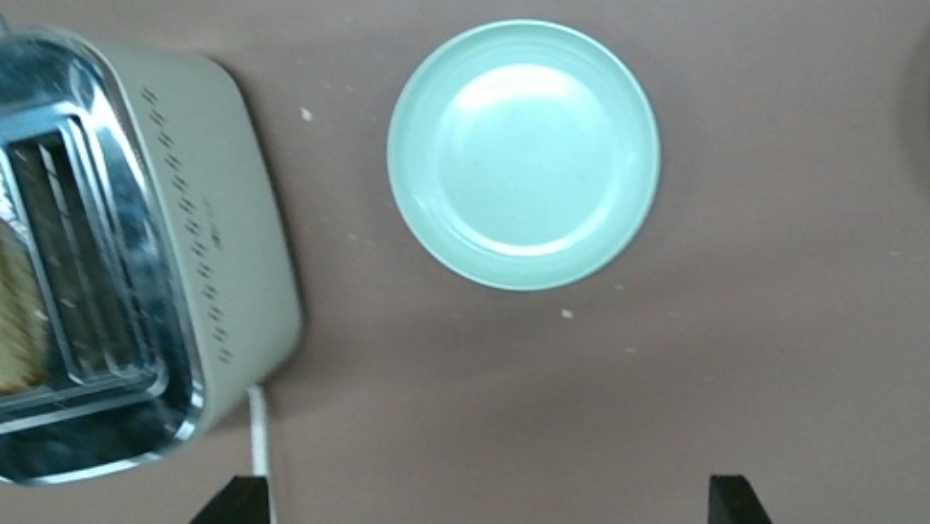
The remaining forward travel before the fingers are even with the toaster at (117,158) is 238 millimetres.
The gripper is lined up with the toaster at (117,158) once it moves 216 millimetres to the left and 69 millimetres up.
